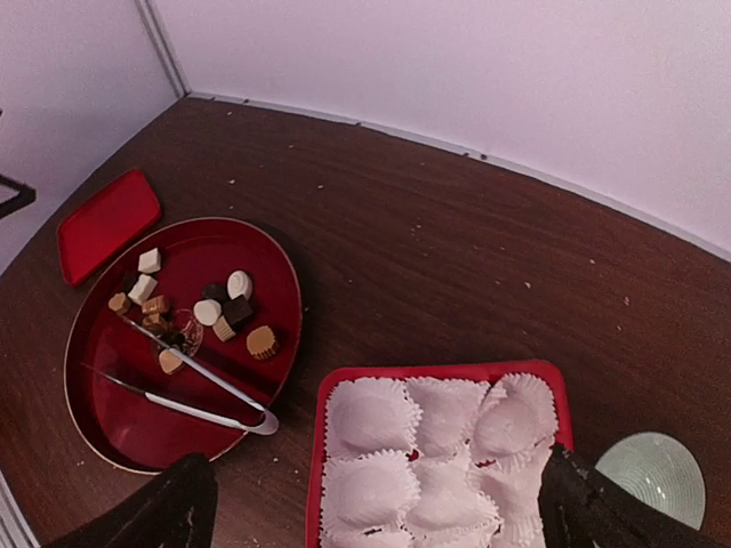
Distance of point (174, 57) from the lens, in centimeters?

Approximately 70.2 centimeters.

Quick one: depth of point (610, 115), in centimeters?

Roughly 36.3 centimeters.

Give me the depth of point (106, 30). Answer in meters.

Maybe 0.546 meters.

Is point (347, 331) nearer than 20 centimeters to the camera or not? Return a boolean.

False

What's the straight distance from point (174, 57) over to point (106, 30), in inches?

About 7.1 inches.

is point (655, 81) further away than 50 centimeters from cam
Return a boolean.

False

